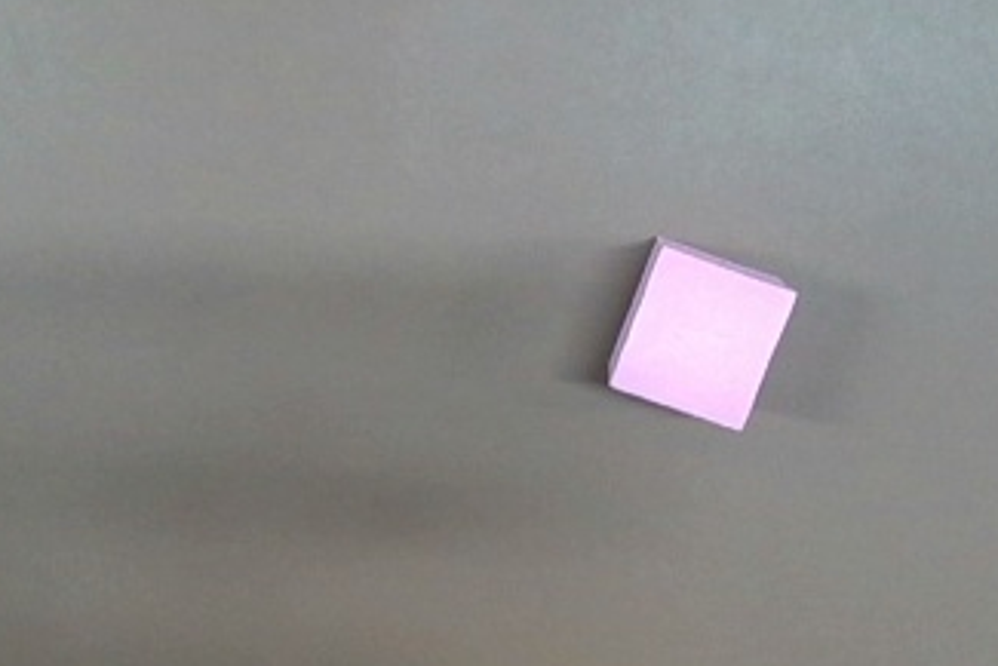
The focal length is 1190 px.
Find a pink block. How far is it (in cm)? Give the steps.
Pixel: (704, 323)
Edges: (674, 408), (730, 261)
Apparent span = sqrt((730 - 674)**2 + (408 - 261)**2) = 157 px
True span ~ 6.4 cm
Depth = focal length * true span / apparent span = 1190 * 6.4 / 157 = 48.5 cm
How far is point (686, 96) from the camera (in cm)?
52.3
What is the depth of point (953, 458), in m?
0.549
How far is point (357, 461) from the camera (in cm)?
57.8
